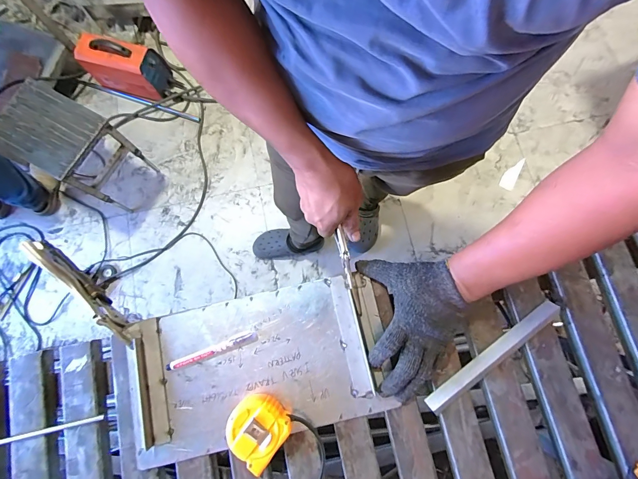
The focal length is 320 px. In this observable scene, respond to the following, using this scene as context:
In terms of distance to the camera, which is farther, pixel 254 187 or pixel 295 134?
pixel 254 187

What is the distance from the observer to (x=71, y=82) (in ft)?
4.705

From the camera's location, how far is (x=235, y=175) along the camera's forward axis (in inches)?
56.90

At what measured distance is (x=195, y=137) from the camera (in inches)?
58.01

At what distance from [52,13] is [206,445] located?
79.56 inches

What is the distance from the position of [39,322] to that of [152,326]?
48.16 inches

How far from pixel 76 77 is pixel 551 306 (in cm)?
192.8

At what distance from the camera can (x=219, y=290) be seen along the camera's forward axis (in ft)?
4.391

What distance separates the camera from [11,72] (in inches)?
52.30

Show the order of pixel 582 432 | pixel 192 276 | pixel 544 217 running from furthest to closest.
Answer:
pixel 192 276 → pixel 582 432 → pixel 544 217

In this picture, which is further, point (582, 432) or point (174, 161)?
point (174, 161)

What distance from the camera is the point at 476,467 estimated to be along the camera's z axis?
436 mm

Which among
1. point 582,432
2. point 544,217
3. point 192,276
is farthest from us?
point 192,276

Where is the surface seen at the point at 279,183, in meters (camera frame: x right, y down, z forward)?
(-0.097, -0.136, 0.789)

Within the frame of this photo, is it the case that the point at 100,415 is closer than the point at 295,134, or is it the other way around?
the point at 295,134

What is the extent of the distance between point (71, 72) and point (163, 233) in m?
0.836

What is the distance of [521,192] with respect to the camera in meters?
1.365

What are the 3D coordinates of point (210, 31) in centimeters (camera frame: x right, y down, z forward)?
(-10.8, -20.7, 32.0)

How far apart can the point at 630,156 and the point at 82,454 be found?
72.8cm

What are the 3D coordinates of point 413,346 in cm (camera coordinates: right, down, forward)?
(12.7, 14.4, 43.3)

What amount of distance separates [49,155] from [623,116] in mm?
1395

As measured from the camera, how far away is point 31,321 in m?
1.301

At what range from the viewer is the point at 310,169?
0.403 m
